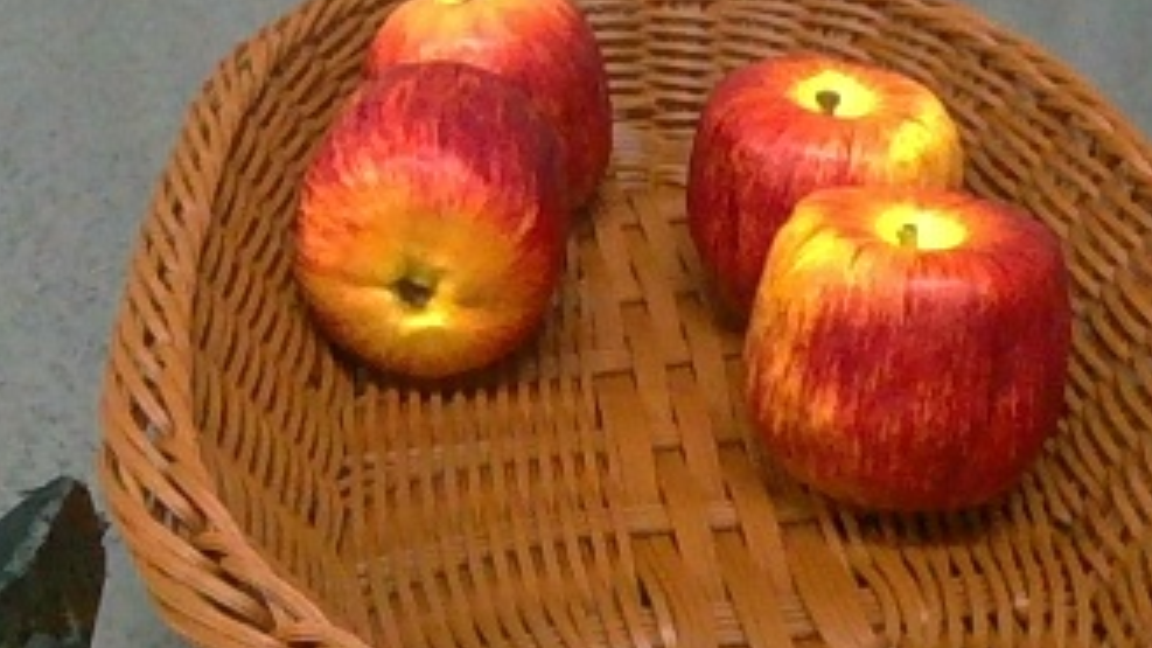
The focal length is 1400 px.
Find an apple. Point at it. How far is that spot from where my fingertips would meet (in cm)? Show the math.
Where the fingertips would meet: at (661, 500), depth: about 10.2 cm
Apple: at (908, 324), depth: about 27.1 cm
Ahead = object depth - fingertip depth = 27.1 - 10.2 = 16.9 cm
Right of the fingertips: about 6.3 cm
Down from the fingertips: about 0.2 cm
Distance = sqrt(ahead^2 + right^2 + down^2) = sqrt(16.9^2 + 6.3^2 + 0.2^2) = 18.0 cm
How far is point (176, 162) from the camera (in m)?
0.33
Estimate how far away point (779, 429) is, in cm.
29.1
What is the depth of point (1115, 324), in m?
0.32
